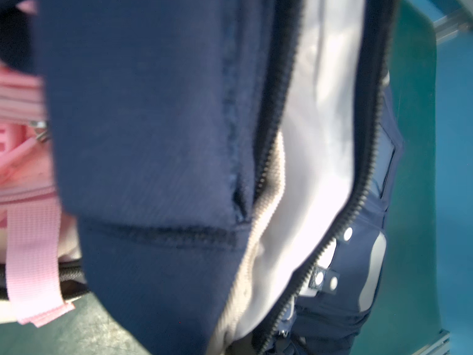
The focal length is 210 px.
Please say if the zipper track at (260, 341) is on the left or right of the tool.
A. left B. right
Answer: B.
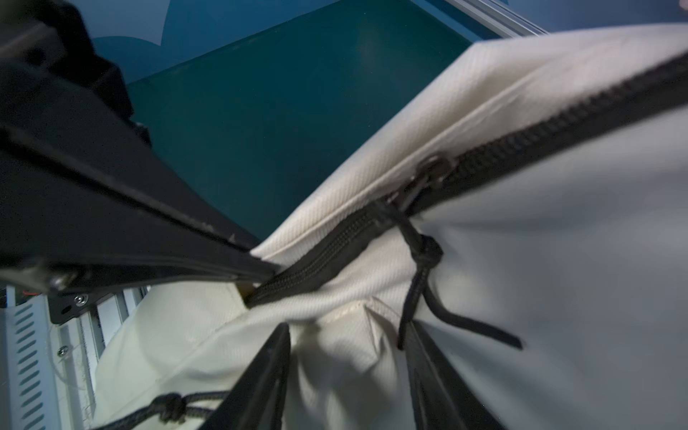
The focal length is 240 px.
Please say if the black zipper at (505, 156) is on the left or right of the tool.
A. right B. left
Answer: A.
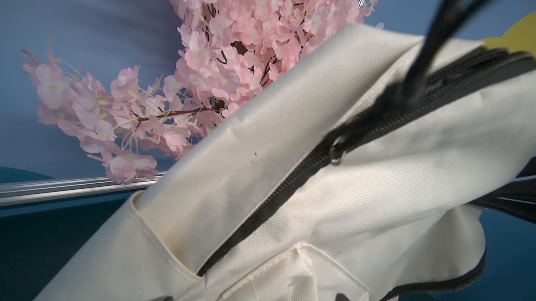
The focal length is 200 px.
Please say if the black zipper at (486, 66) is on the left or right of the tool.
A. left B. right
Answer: B.
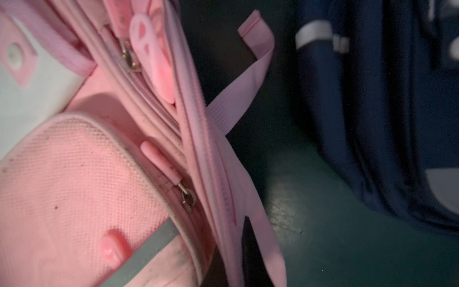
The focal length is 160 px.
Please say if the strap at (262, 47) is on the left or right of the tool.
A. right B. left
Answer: A.
